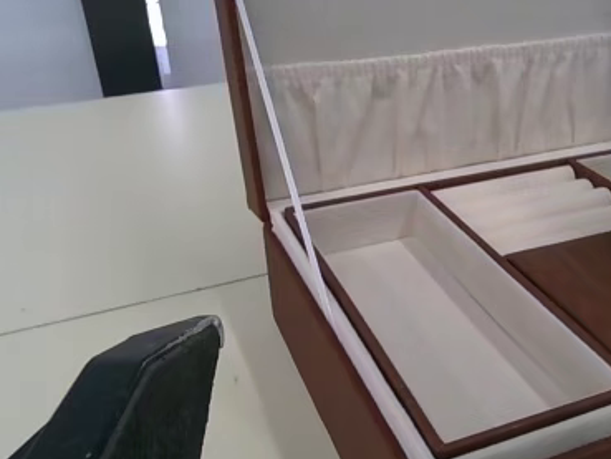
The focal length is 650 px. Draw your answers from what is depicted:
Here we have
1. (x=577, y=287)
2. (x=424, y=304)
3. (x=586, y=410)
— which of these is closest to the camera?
(x=586, y=410)

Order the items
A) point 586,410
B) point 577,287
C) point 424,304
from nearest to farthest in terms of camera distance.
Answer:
point 586,410 → point 577,287 → point 424,304

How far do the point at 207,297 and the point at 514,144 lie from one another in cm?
18.5

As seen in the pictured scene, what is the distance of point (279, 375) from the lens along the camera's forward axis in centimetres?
28.5

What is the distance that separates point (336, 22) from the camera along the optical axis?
1.027 feet

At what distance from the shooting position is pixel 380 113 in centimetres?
32.9

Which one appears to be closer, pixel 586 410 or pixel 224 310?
pixel 586 410

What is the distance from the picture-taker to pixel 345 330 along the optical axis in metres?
0.210

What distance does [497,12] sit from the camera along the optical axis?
33.4 centimetres

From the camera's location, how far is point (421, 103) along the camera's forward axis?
1.095 ft

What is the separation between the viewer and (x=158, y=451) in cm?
7.7

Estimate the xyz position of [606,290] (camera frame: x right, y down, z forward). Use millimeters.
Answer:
(105, 21, 216)

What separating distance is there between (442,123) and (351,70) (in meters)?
0.057

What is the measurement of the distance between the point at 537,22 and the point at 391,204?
130 mm

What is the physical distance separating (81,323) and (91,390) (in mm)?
275

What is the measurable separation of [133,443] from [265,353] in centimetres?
23.2

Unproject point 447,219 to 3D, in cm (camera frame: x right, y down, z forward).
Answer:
(6.2, -0.5, 28.1)

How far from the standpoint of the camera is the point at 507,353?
9.53 inches

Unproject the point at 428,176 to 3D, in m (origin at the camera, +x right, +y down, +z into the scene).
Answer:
(0.064, -0.028, 0.340)

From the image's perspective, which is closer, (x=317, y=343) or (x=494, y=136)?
(x=317, y=343)

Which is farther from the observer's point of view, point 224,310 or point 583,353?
point 224,310

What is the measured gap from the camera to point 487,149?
35.1 cm
